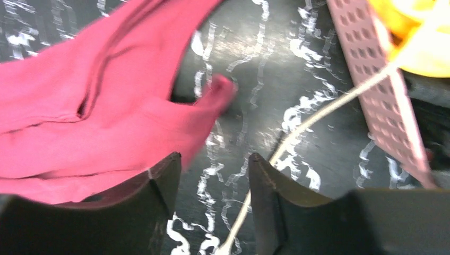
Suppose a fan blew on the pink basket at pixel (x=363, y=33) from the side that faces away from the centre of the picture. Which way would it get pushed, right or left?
left
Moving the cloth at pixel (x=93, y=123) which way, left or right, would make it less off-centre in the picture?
right
